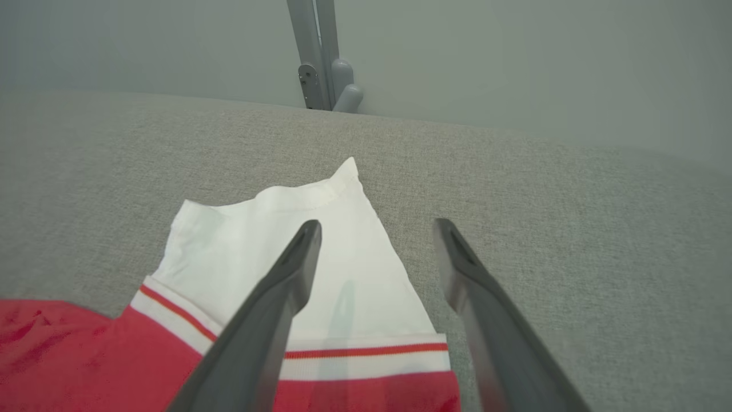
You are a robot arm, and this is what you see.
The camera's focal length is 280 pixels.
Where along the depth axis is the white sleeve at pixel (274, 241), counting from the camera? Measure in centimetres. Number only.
17.4

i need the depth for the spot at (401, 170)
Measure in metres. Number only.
0.210

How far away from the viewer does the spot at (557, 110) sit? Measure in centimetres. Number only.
46.6

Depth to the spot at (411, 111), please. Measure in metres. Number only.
0.514

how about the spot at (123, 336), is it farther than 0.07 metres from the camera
yes

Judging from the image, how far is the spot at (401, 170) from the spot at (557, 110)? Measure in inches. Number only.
16.3

